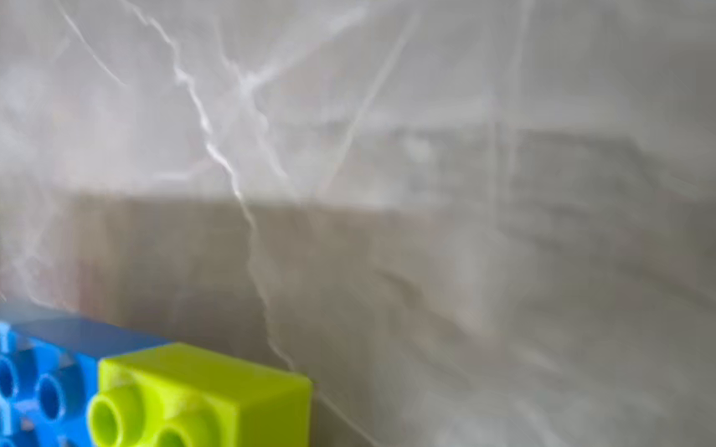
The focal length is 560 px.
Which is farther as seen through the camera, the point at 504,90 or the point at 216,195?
the point at 216,195

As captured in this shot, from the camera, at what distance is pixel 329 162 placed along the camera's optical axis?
0.111 m

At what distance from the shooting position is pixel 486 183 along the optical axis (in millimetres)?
98

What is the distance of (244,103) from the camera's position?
0.398ft

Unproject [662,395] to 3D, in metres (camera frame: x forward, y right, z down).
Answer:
(0.085, 0.041, 0.023)

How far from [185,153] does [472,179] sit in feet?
0.217

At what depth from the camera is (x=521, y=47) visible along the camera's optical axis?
9.6 cm

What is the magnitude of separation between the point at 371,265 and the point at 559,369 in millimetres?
34

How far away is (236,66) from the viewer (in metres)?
0.122

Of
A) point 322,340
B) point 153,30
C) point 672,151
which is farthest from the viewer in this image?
point 153,30

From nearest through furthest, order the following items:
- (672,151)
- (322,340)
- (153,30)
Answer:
(672,151) < (322,340) < (153,30)

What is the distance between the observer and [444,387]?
3.91 inches

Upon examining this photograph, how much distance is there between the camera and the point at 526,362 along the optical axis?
3.68 inches

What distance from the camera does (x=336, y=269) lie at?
0.361ft

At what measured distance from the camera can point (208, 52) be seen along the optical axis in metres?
0.126

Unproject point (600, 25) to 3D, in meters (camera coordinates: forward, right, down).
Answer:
(0.091, 0.031, -0.024)

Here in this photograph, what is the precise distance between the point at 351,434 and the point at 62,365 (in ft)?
0.187

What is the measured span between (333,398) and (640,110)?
6.4 centimetres

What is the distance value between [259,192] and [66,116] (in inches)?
2.87

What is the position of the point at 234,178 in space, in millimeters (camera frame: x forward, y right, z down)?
(122, -27, -9)

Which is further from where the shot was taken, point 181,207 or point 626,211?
point 181,207

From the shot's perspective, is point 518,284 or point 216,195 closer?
point 518,284
